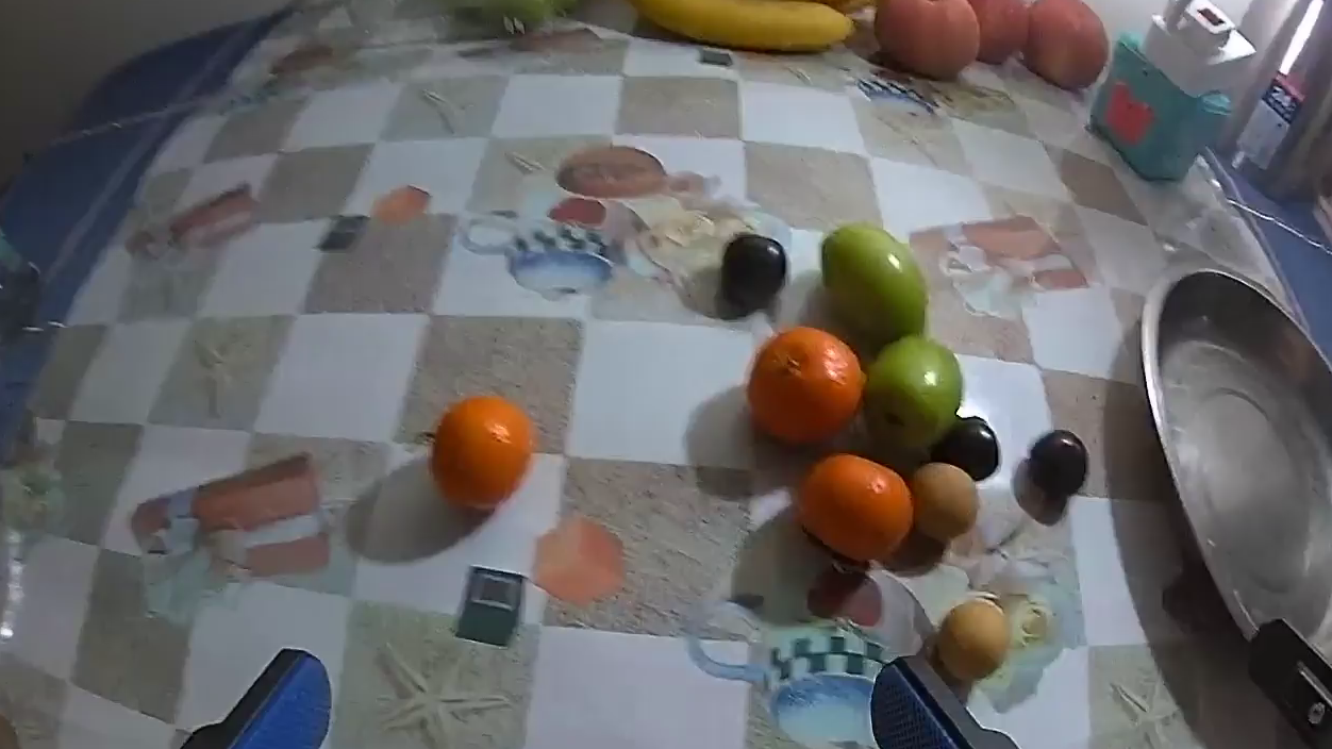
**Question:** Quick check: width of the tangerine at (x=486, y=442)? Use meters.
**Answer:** 0.031

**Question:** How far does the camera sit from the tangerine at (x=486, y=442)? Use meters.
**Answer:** 0.203

